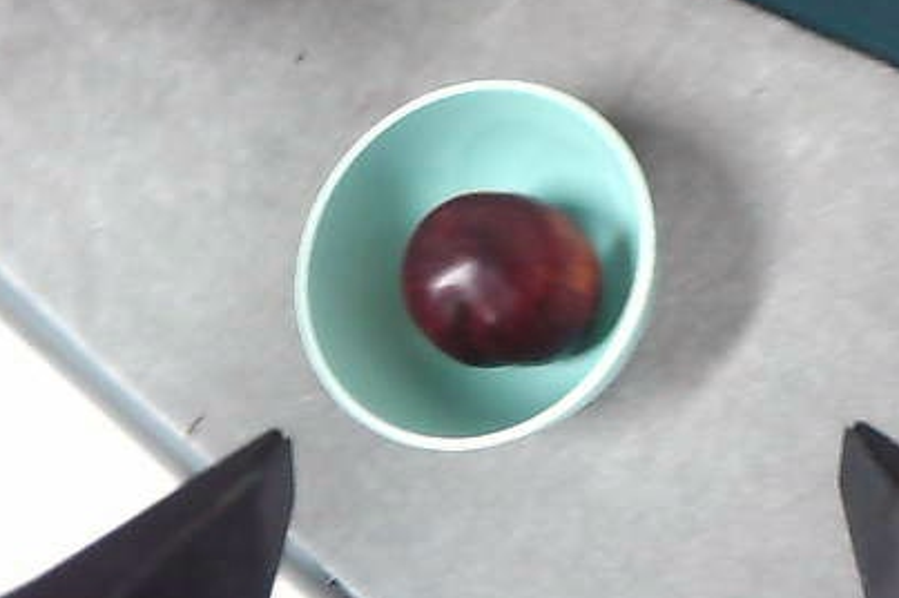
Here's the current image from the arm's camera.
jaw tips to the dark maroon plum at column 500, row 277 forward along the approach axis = 17.3 centimeters
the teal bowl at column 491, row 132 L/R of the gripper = Left
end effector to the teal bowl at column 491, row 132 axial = 23.3 centimeters
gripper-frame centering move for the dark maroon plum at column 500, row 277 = Left by 2.1 centimeters, then down by 5.5 centimeters
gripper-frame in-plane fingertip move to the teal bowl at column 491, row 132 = Left by 2.6 centimeters, then down by 2.7 centimeters
